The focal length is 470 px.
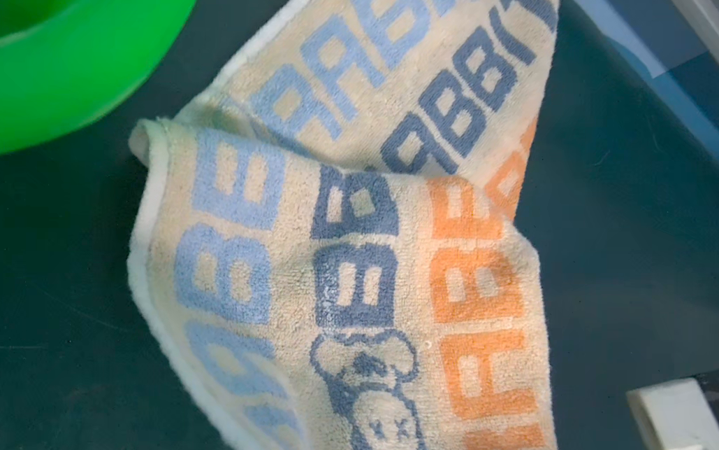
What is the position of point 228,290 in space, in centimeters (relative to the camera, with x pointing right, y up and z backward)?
(-5.2, -2.4, -17.4)

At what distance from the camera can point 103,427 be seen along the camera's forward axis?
152mm

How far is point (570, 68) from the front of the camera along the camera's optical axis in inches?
15.07

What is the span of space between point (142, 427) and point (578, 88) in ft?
1.202

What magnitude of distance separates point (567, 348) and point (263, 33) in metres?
0.265

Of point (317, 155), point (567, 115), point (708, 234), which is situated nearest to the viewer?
point (317, 155)

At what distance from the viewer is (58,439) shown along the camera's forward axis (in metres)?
0.143

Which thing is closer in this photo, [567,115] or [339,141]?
[339,141]

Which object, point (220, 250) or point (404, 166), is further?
point (404, 166)

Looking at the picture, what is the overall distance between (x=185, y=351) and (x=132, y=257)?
36mm

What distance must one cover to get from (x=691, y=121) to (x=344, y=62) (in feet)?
1.267

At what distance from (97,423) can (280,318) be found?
7.7 cm

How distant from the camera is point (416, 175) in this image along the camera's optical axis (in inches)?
9.37

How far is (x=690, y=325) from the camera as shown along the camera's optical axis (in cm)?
44.5

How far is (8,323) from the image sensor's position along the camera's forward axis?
14.0 cm

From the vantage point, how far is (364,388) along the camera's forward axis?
187mm

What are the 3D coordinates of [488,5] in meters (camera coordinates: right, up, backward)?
(0.071, 0.117, -0.305)

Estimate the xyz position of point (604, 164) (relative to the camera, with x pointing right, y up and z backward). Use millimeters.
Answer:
(178, 39, -394)

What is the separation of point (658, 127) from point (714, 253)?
132mm

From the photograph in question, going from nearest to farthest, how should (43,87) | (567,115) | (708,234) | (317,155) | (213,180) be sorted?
(43,87) → (213,180) → (317,155) → (567,115) → (708,234)

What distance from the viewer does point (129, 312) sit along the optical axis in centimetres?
16.5

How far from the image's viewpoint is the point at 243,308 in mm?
176

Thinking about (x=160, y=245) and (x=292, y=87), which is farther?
(x=292, y=87)
